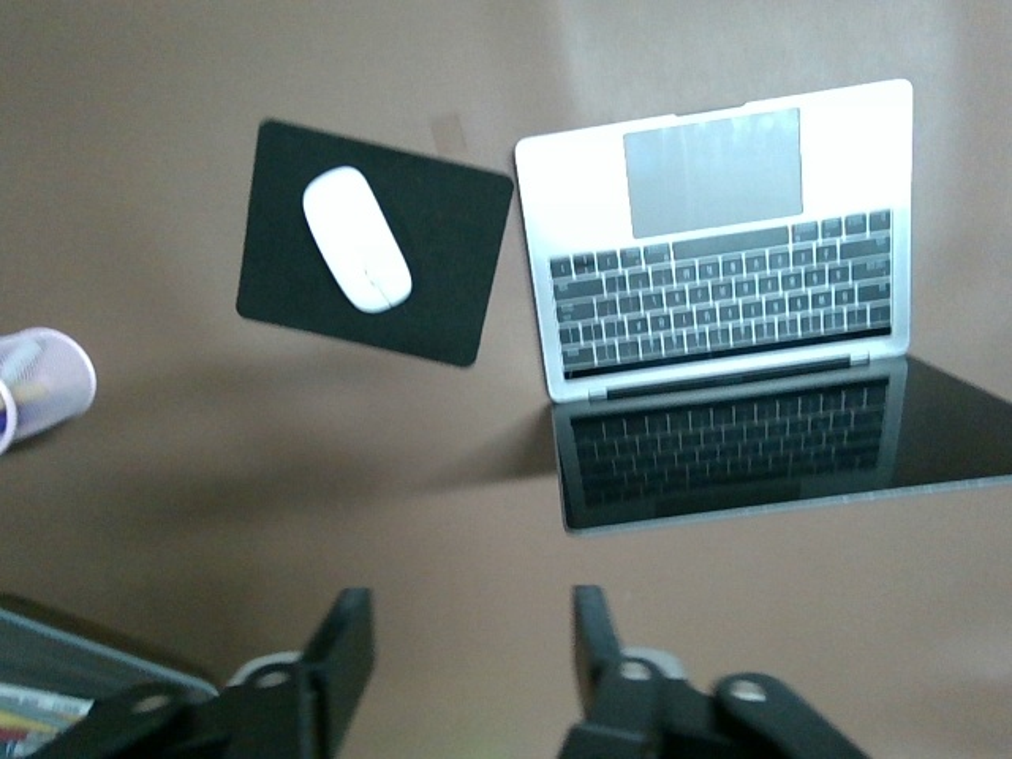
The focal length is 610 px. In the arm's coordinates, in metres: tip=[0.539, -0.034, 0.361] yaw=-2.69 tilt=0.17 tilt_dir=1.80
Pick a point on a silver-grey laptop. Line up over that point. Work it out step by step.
Silver-grey laptop: at (721, 236)
Spot straight below the gripper: (514, 349)
Error right in the picture: about 0.167 m
Error up in the picture: about 0.091 m
Picture right, in the arm's axes = (cos(yaw), sin(yaw)) = (cos(-2.69), sin(-2.69)) = (-0.900, -0.436)
Picture up, in the arm's axes = (-sin(yaw), cos(yaw)) = (0.436, -0.900)
Move = error right * picture right + error up * picture up = 0.167 * (-0.900, -0.436) + 0.091 * (0.436, -0.900) = (-0.111, -0.155) m
Target = tip + move = (0.539, -0.034) + (-0.111, -0.155) = (0.428, -0.189) m
Length of the move = sqrt((-0.111)^2 + (-0.155)^2) = 0.191 m
Lined up to begin with (within 0.02 m)? 0.191 >= 0.02, so no
